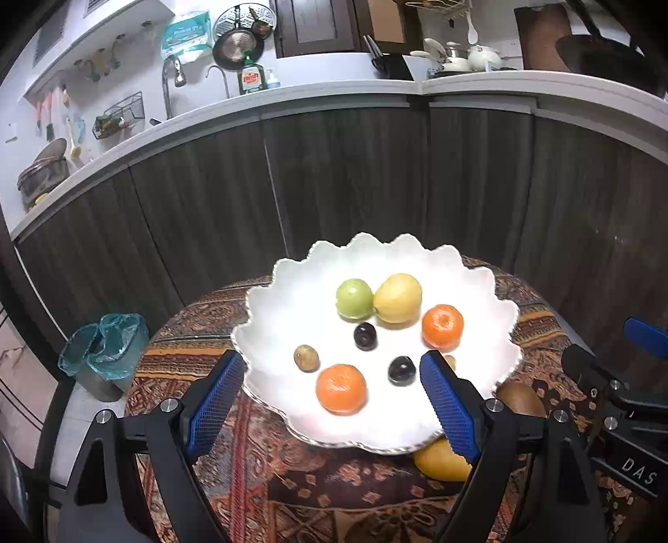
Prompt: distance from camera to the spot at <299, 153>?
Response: 62.0cm.

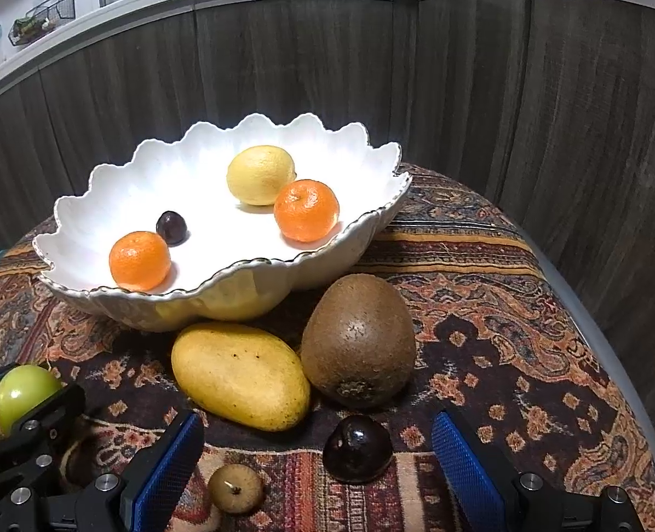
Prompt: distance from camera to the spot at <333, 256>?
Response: 16.4cm.

